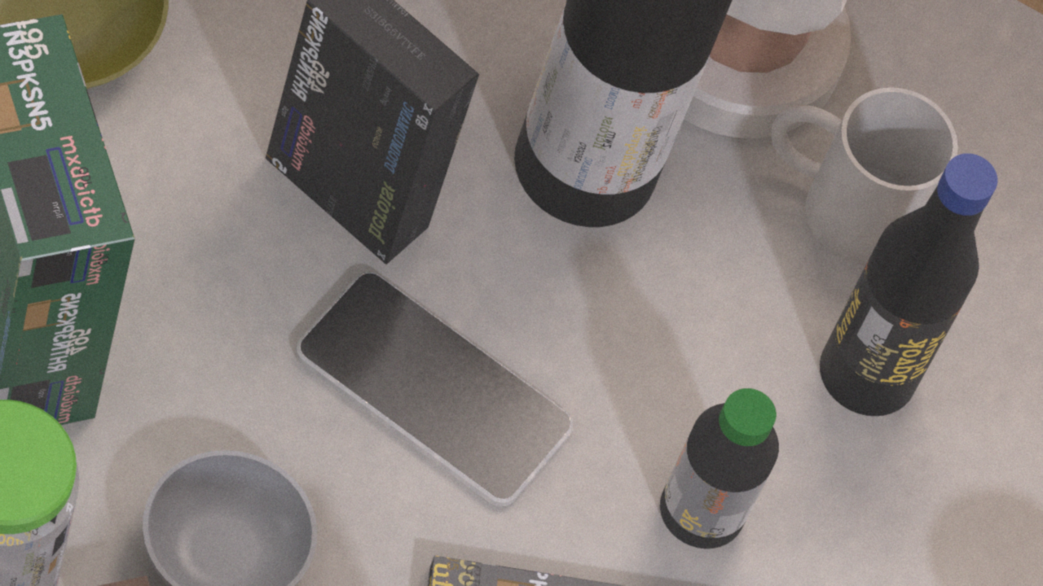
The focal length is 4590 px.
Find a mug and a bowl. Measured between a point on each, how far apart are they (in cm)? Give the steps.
Mug: at (869, 165), depth ≈ 279.8 cm
Bowl: at (229, 523), depth ≈ 260.2 cm
Difference across the image ≈ 43.2 cm
Depth difference = 279.8 − 260.2 = 19.6 cm
Total distance = √(difference across the image² + depth difference²) = √(43.2² + 19.6²) = 47.4 cm
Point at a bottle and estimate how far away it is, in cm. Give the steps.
Position in the image: (908, 295)
Opposite edges: (869, 259), (961, 307)
Apparent size = √((961 − 869)² + (307 − 259)²) = 104 px
True size ≈ 5.9 cm
Depth = focal length × true size / apparent size = 4590 × 5.9 / 104 = 260.4 cm
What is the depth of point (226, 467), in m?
2.602
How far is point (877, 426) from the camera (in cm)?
271.6
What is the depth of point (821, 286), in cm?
275.6
